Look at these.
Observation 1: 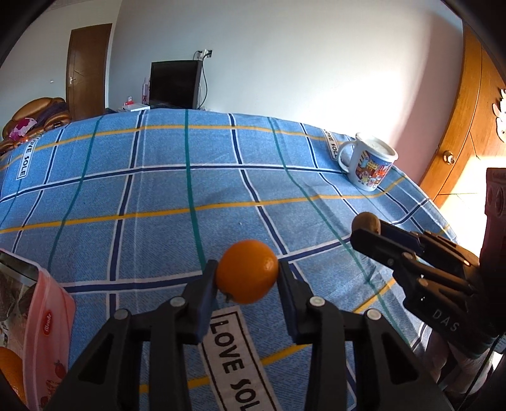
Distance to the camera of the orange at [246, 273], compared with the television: closer.
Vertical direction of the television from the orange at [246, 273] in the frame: up
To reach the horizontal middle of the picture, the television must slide right.
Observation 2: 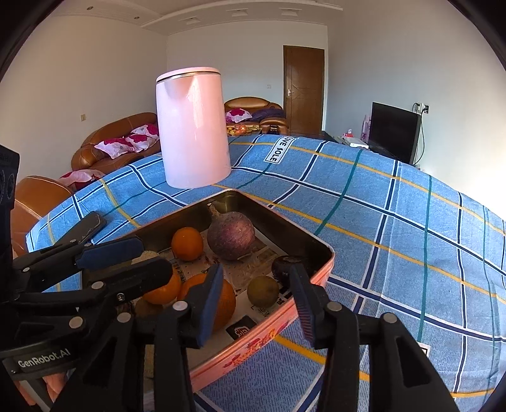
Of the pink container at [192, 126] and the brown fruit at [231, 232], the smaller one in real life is the brown fruit.
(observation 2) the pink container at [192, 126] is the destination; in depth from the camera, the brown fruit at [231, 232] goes farther
